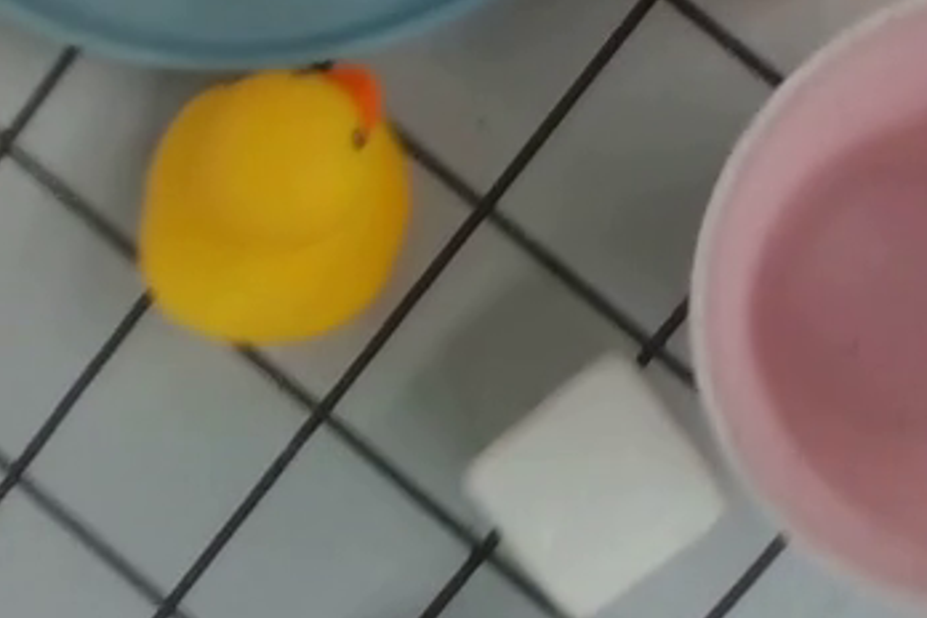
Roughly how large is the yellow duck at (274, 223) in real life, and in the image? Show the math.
Real size: about 4.8 cm
Edges: (274, 73), (274, 342)
Size in the image = 342 - 73 = 269 px
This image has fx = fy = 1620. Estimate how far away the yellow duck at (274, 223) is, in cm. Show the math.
Depth = focal length * real size / size in the image = 1620 * 4.8 / 269 = 28.9 cm
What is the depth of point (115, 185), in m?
0.313
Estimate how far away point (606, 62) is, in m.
0.294
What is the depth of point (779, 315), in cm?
29.0
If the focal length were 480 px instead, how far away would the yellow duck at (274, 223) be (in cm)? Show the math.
Depth = focal length * real size / size in the image = 480 * 4.8 / 269 = 8.6 cm
